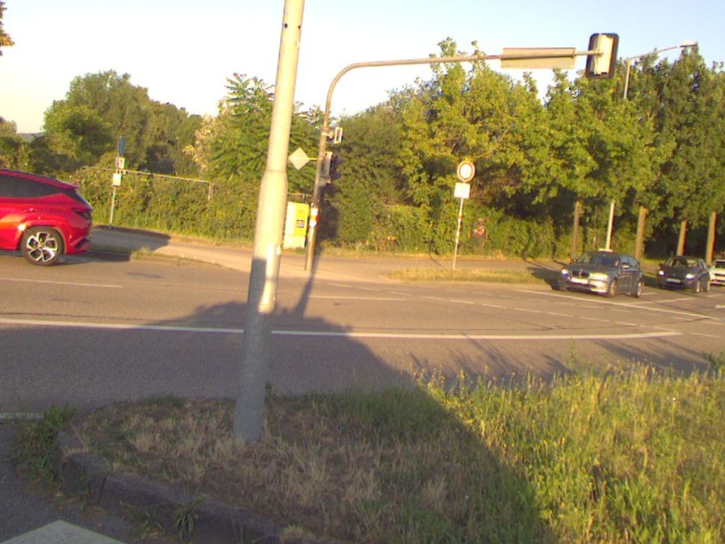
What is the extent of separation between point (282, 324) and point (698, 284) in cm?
2950

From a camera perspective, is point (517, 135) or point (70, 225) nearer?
point (70, 225)

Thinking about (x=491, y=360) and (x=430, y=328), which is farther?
(x=430, y=328)

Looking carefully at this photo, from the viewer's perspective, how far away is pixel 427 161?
112 feet

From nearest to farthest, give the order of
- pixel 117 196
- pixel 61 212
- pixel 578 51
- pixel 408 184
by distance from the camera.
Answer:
pixel 61 212
pixel 578 51
pixel 117 196
pixel 408 184

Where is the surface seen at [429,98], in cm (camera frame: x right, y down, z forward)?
(283, -711, 3625)

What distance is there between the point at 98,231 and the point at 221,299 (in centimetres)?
332

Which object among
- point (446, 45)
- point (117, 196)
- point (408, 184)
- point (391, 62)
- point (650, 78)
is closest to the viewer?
point (391, 62)

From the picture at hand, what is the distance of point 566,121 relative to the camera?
34.3 m

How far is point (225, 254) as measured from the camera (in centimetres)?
2387

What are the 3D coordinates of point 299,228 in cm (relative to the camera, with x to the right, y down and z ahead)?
(-205, -137, 2733)

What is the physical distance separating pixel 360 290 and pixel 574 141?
17.4 meters

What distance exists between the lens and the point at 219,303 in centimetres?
1322

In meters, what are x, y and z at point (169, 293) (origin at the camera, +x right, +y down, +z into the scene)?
(-3.16, 0.33, 13.83)

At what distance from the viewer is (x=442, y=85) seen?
32870 mm

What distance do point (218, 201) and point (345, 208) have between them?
5.13m

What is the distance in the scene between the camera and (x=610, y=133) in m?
32.4

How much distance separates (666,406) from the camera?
726cm

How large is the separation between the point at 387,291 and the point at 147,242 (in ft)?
27.1

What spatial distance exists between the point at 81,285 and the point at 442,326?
19.0 feet

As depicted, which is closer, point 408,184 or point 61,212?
point 61,212

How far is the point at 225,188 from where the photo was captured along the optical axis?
30248 millimetres

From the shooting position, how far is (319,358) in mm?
9138
